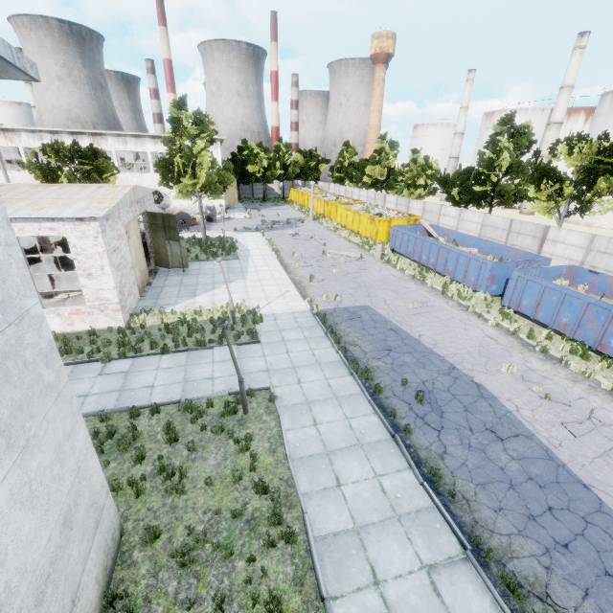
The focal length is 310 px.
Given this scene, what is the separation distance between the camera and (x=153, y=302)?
16.9 m

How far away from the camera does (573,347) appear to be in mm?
13172

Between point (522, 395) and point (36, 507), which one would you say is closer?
point (36, 507)

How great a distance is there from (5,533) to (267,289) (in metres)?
16.1

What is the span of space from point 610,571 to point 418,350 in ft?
26.3

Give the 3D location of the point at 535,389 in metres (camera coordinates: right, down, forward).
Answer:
(8.14, 2.94, 10.88)

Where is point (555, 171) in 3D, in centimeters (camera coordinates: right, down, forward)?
(1730, -936, 2133)

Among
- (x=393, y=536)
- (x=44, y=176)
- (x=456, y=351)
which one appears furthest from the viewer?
(x=44, y=176)

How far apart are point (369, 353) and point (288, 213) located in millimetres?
39825

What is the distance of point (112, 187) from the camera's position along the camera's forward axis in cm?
1658

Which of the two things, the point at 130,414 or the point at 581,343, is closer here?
the point at 130,414

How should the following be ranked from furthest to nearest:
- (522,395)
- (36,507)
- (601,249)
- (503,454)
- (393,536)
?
(601,249)
(522,395)
(503,454)
(393,536)
(36,507)

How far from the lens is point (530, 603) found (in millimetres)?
5586

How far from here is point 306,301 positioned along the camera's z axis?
17250mm

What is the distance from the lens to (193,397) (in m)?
10.2

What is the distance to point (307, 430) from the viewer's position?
9070 mm

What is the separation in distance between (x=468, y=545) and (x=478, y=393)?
5.58 meters

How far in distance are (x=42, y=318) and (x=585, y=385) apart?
16.0m

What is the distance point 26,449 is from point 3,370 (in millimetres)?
1056

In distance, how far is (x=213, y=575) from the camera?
584cm

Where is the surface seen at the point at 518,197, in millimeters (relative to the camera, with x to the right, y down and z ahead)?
(19143, -9809, 27656)

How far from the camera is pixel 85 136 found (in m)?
37.4

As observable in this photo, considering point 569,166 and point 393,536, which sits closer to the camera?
point 393,536
